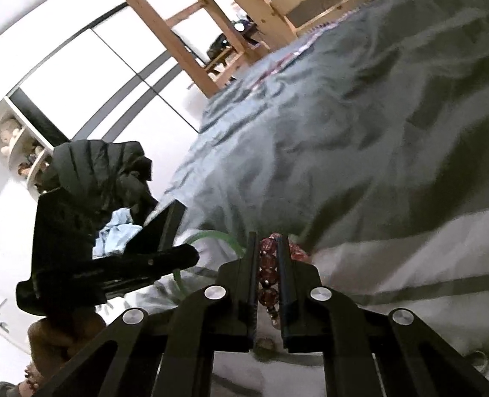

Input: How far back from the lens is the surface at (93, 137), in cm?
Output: 192.2
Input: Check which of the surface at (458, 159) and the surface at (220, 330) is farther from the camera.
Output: surface at (458, 159)
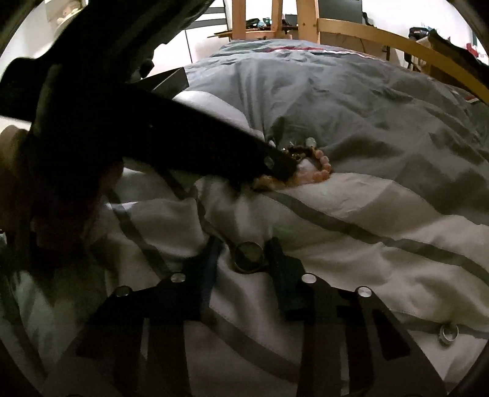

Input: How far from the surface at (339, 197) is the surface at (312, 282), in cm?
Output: 7.0
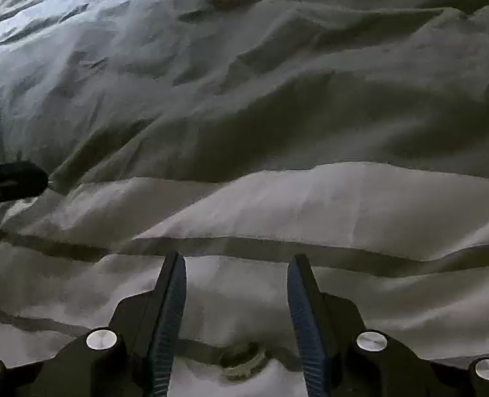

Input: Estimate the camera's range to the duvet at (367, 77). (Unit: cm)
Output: 20.7
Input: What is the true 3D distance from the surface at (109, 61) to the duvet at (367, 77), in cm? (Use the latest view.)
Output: 25.1
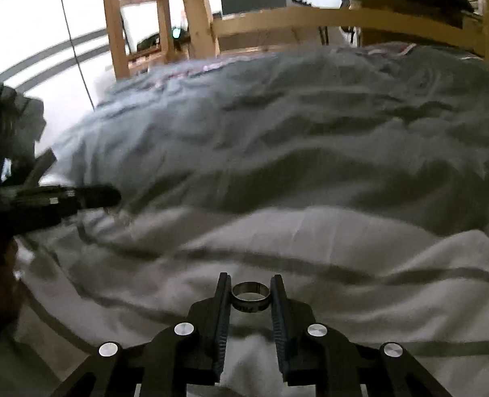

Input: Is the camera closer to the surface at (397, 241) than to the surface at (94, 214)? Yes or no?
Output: Yes
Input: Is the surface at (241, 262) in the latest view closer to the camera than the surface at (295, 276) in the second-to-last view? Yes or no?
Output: No
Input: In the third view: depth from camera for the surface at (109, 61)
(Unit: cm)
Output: 34.8
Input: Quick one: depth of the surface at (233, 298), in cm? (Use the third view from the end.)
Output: 8.7
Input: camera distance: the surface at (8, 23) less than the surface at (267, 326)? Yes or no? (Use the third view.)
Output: No
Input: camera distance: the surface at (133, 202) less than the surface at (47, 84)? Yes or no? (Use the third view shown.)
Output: Yes
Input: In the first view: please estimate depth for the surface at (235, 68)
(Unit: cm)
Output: 88.7
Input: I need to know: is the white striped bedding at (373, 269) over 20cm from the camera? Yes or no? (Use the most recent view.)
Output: No
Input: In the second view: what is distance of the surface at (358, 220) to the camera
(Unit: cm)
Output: 10.9
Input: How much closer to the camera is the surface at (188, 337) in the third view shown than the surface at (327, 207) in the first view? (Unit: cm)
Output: 6.9
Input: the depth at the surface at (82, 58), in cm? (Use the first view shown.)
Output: 185.0
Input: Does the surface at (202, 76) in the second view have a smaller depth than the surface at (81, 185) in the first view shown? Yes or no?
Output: Yes
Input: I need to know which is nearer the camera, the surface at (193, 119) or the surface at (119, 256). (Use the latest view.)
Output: surface at (119, 256)
